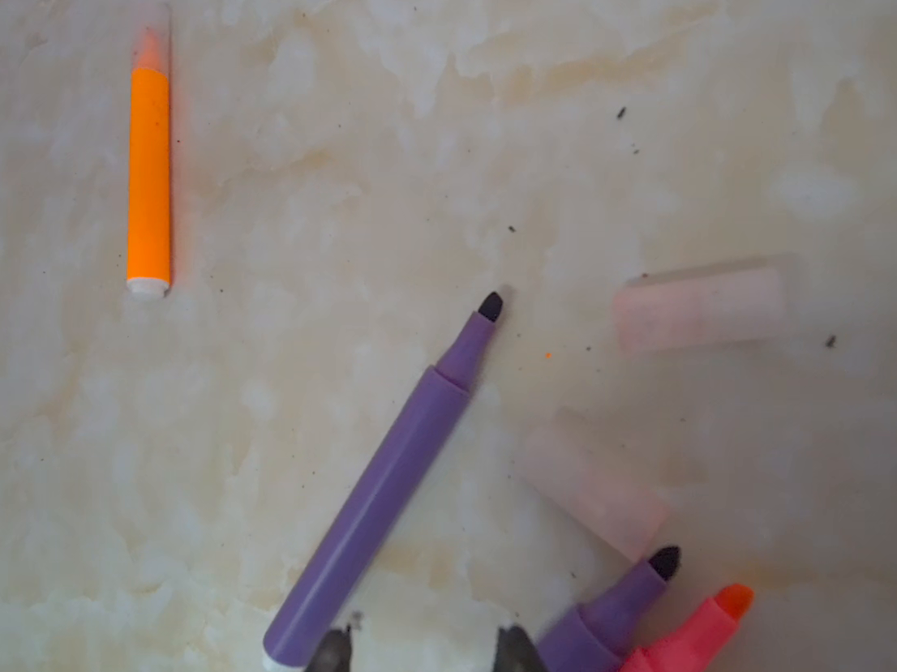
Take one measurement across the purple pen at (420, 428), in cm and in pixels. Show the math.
Actual size ≈ 11.9 cm
Opposite edges: (278, 661), (501, 298)
Apparent size = √((501 - 278)² + (661 - 298)²) = 426 px
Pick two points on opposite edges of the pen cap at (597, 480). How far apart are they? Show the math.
Actual size ≈ 2.0 cm
Opposite edges: (569, 514), (620, 454)
Apparent size = √((620 - 569)² + (514 - 454)²) = 79 px
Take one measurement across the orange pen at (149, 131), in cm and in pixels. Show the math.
Actual size ≈ 12.2 cm
Opposite edges: (149, 27), (149, 298)
Apparent size = 298 - 27 = 271 px
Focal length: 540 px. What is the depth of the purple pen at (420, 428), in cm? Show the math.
Distance from the camera = focal length · actual size / apparent size = 540 · 11.9 / 426 = 15.1 cm
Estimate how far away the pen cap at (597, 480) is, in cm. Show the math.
Distance from the camera = focal length · actual size / apparent size = 540 · 2.0 / 79 = 13.7 cm
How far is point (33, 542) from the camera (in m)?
0.239
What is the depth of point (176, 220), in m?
0.232
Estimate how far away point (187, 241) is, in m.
0.227
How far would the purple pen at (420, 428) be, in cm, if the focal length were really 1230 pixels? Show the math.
Distance from the camera = focal length · actual size / apparent size = 1230 · 11.9 / 426 = 34.4 cm
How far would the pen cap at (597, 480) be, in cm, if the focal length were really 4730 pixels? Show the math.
Distance from the camera = focal length · actual size / apparent size = 4730 · 2.0 / 79 = 119.7 cm
